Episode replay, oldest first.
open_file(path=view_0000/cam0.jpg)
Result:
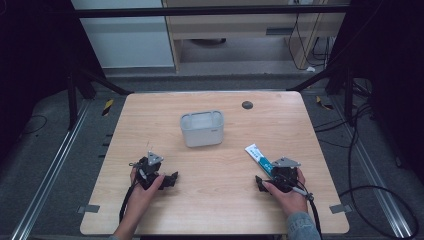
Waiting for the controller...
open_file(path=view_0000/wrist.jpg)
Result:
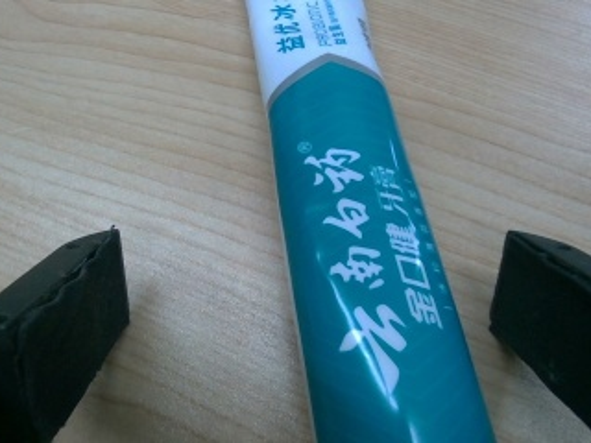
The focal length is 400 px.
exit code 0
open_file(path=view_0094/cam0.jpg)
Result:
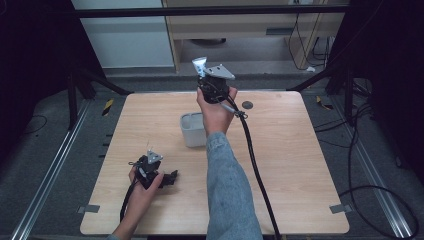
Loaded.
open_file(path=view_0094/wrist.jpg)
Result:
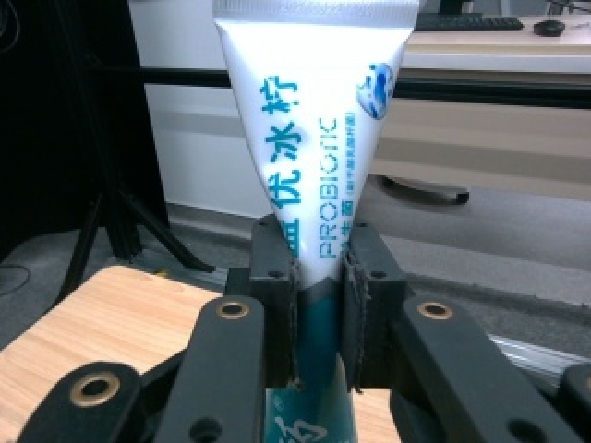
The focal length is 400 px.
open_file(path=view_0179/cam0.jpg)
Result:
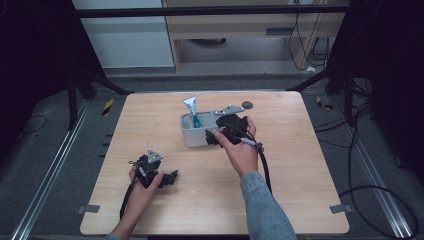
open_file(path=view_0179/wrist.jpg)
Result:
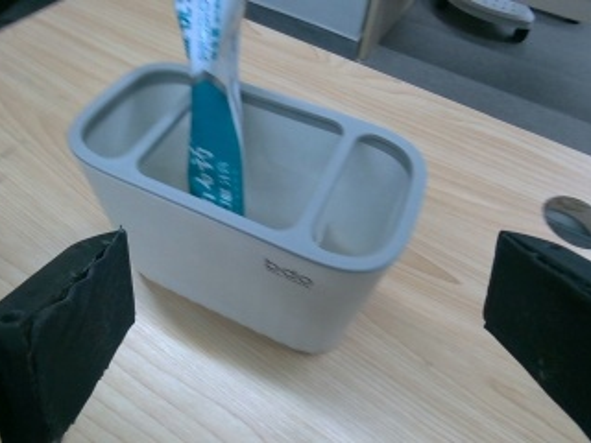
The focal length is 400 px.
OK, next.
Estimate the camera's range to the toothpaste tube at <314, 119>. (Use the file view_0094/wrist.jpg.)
It's roughly 8.2 cm from the lens.
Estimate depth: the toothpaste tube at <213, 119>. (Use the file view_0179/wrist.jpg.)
It's about 16.8 cm away.
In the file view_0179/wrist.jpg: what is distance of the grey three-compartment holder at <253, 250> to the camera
It's roughly 15.5 cm from the lens.
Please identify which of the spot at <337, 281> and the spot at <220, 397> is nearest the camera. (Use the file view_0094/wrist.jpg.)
It's the spot at <220, 397>.
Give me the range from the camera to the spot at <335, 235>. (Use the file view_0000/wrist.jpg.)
Somewhere near 8.4 cm.
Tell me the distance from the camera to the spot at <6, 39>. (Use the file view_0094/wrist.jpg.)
Depth: 112.6 cm.
